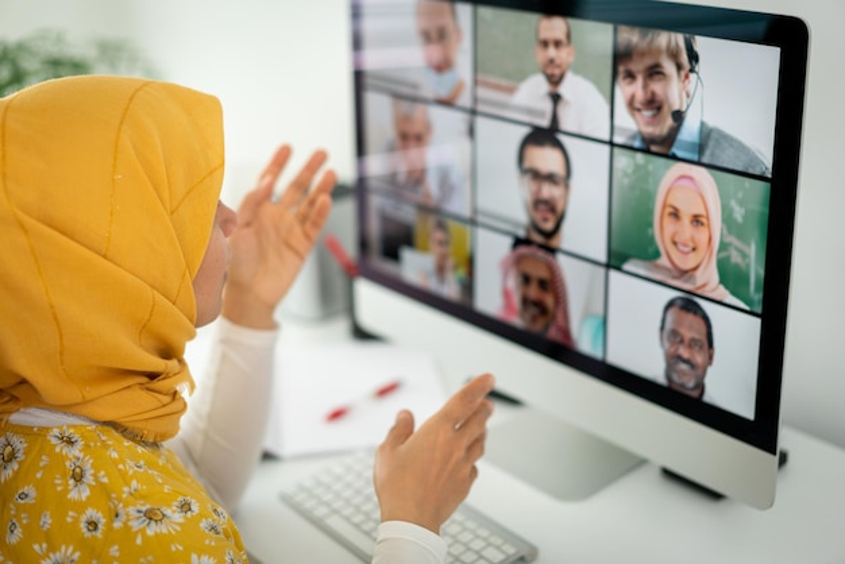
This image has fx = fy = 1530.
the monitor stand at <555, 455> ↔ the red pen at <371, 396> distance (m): 0.28
